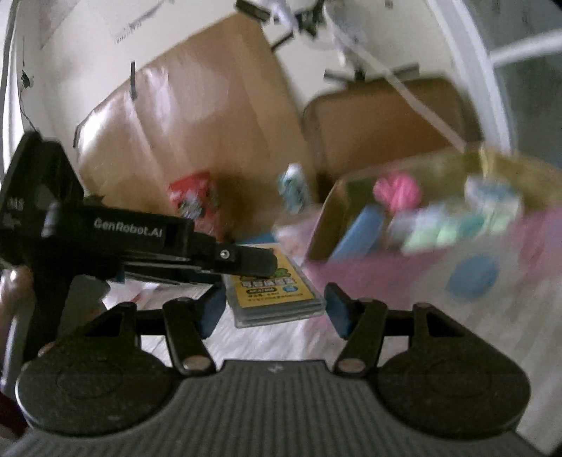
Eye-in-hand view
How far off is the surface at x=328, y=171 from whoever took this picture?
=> Roughly 21.5 in from the viewpoint.
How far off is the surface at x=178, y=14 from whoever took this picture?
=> Roughly 19.3 in from the viewpoint.
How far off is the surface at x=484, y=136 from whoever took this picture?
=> Roughly 16.1 in from the viewpoint.
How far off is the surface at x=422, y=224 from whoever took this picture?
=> Roughly 11.5 in from the viewpoint.
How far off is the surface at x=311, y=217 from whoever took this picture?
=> Roughly 15.1 in from the viewpoint.
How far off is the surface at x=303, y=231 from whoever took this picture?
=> Roughly 14.5 in from the viewpoint.
